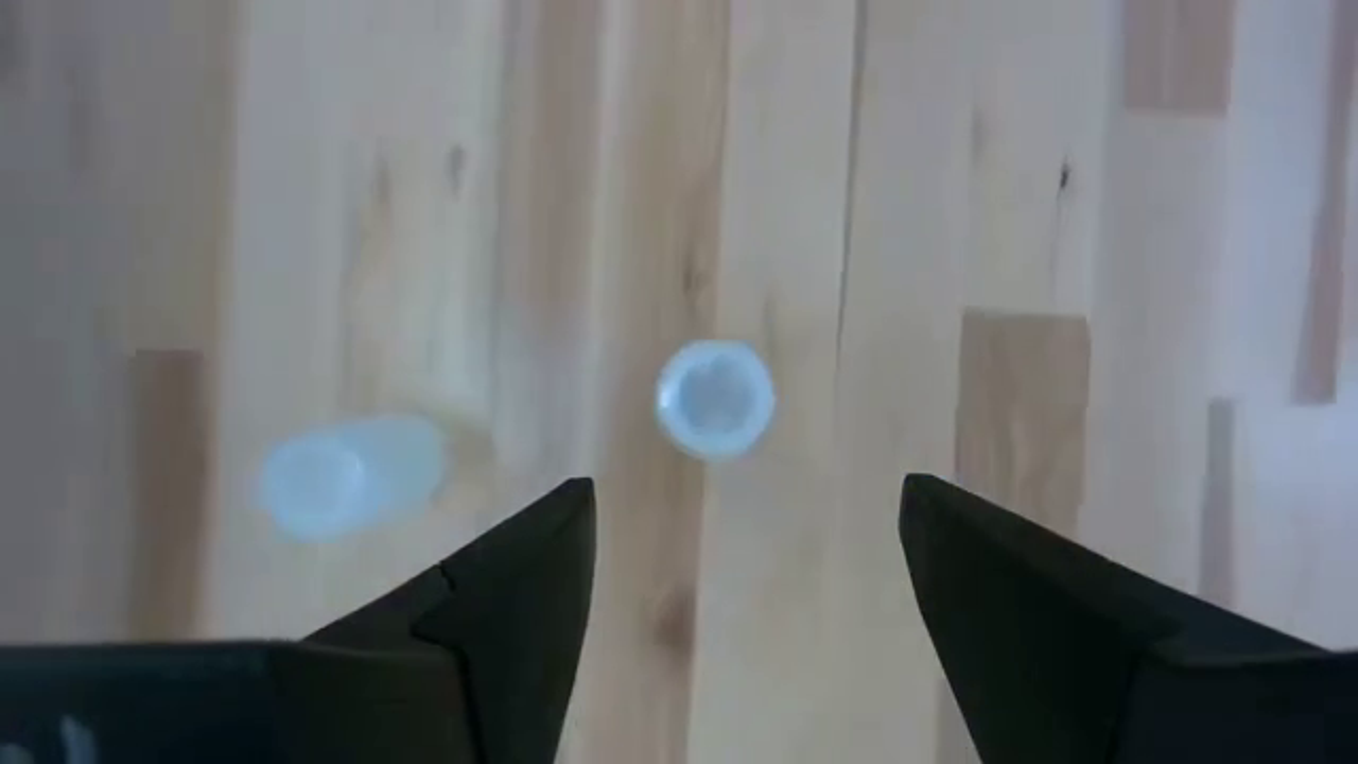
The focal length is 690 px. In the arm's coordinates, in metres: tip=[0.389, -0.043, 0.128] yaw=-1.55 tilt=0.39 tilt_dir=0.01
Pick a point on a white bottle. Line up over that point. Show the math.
White bottle: at (714, 389)
Where the gripper would land: (714, 462)
Gap right in the picture ≈ -0.003 m
Gap up in the picture ≈ 0.023 m
Picture right, in the arm's axes = (cos(yaw), sin(yaw)) = (cos(-1.55), sin(-1.55)) = (0.021, -1.000)
Picture up, in the arm's axes = (-sin(yaw), cos(yaw)) = (1.000, 0.021)
Move = gap right × picture right + gap up × picture up = -0.003 × (0.021, -1.000) + 0.023 × (1.000, 0.021) = (0.023, 0.003) m
New position = tip + move = (0.389, -0.043) + (0.023, 0.003) = (0.412, -0.040) m
Length of the move = √(0.023² + 0.003²) = 0.023 m
Lined up before moving (within 0.02 m)? 0.023 ≥ 0.02, so no
